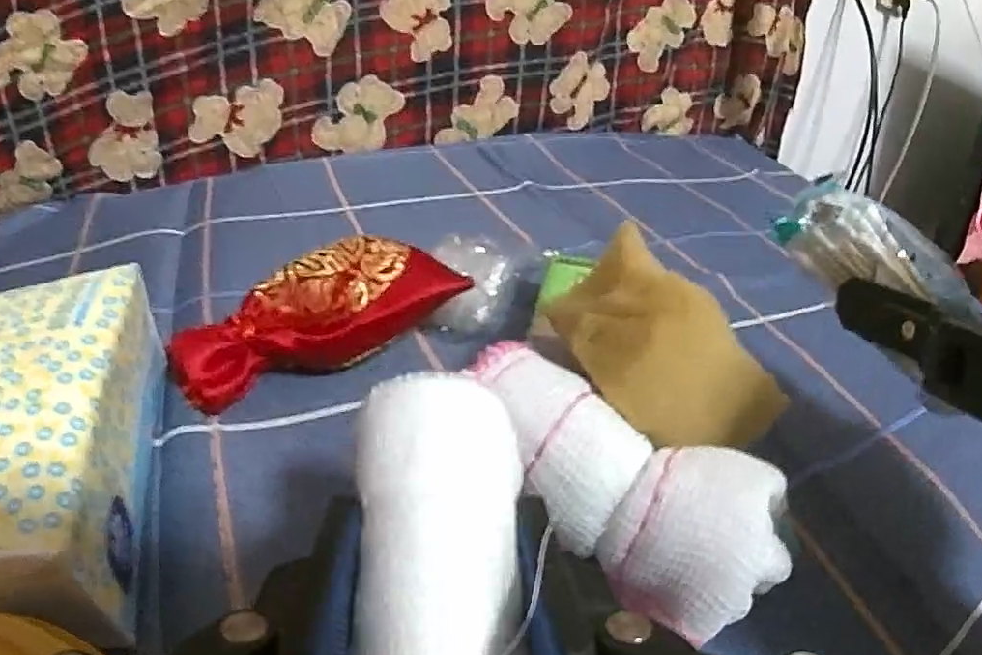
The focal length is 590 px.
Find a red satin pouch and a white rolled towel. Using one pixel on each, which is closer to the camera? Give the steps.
Red satin pouch: pixel (325, 311), depth: about 21.9 cm
White rolled towel: pixel (431, 567), depth: about 9.7 cm
Comparison: 9.7 < 21.9
Closer: white rolled towel
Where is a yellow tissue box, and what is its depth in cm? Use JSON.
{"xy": [1, 441], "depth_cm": 12.4}
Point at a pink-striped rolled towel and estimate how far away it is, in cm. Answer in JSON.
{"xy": [634, 509], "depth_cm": 13.2}
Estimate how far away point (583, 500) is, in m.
0.136
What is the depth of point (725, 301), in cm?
29.3
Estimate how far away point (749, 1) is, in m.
0.460
